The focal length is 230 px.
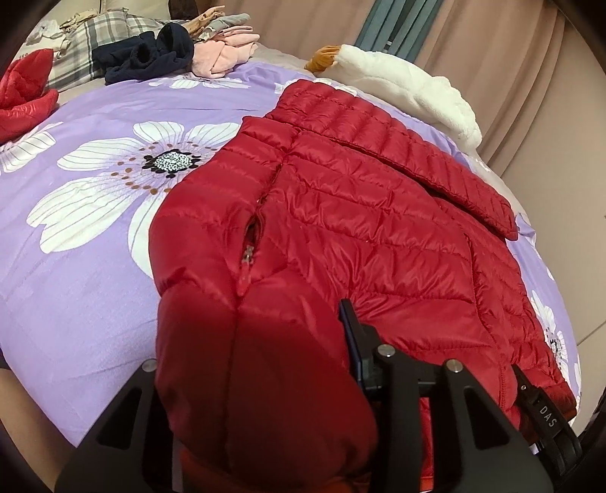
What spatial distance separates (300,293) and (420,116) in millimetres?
653

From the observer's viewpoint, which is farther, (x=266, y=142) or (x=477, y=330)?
(x=266, y=142)

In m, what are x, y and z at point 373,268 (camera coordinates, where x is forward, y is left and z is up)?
(0.121, -0.037, -0.011)

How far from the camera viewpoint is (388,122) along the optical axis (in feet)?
0.87

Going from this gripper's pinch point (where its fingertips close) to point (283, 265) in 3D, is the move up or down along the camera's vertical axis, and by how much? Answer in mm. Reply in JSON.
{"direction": "up", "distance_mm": 27}

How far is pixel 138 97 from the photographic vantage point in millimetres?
251

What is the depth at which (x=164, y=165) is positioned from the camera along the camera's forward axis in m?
0.15

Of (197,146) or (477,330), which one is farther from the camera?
(197,146)

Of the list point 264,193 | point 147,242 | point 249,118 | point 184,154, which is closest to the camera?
point 147,242

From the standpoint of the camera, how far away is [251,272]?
9.4 centimetres

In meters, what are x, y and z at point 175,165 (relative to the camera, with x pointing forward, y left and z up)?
(0.154, 0.101, 0.065)

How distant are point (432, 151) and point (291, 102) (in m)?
0.19

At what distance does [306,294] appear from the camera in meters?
0.10

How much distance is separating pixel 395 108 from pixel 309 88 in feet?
1.19

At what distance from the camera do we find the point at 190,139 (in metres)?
0.19

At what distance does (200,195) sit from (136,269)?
4.9 centimetres

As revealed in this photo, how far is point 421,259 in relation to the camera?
0.437 feet

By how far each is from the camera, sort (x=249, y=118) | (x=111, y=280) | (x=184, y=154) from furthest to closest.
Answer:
(x=249, y=118) → (x=184, y=154) → (x=111, y=280)

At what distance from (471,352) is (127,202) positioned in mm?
223

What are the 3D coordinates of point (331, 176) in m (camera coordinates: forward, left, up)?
(0.162, -0.019, 0.052)

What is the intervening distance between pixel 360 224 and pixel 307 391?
10.1cm

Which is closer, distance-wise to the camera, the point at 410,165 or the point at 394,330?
the point at 394,330

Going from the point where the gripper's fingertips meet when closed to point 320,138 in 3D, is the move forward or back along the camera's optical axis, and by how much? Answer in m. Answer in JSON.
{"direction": "forward", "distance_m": 0.072}

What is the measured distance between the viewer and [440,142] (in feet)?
1.58

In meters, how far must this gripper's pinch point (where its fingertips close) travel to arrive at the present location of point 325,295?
0.03

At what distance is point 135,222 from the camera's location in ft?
0.35

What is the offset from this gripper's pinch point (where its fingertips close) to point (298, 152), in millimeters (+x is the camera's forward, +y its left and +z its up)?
(46, 5, 112)
